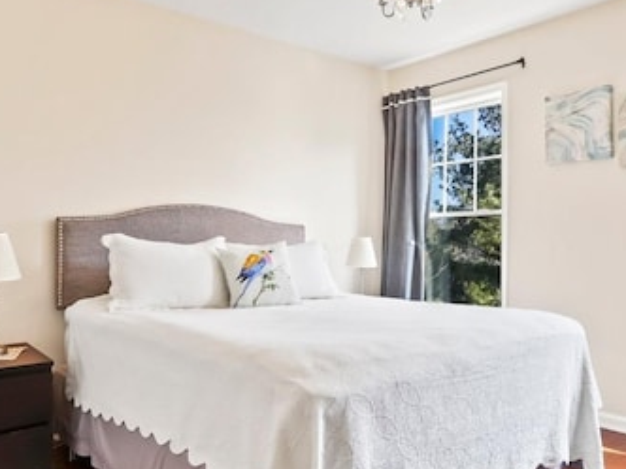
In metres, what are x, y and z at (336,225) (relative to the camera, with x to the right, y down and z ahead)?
(0.20, -0.08, 4.53)

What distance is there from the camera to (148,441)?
7.28ft

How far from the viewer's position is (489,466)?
199 cm

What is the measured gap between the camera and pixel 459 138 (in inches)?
170

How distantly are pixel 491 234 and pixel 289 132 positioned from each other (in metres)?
1.62

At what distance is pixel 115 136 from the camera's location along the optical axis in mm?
3457

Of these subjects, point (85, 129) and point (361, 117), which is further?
point (361, 117)

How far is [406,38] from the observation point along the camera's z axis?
4.06 meters

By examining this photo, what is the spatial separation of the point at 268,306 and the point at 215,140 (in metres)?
1.30

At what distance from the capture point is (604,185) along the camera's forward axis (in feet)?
10.7

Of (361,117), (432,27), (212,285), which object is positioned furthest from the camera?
(361,117)

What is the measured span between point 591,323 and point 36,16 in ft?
11.6

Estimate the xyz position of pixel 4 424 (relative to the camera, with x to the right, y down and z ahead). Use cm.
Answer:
(-125, 78, 252)

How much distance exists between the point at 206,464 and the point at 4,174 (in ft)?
6.84

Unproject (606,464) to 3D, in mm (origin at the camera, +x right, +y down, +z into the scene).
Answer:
(1420, 1110, 2699)

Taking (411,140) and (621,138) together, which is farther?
(411,140)

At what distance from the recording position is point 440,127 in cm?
448

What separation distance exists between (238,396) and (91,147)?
217cm

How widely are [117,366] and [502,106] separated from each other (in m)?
2.87

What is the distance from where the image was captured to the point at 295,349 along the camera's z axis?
5.88 feet

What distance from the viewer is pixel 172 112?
368cm

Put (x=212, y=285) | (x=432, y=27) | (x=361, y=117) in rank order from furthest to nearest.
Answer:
(x=361, y=117), (x=432, y=27), (x=212, y=285)

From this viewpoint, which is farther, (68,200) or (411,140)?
(411,140)
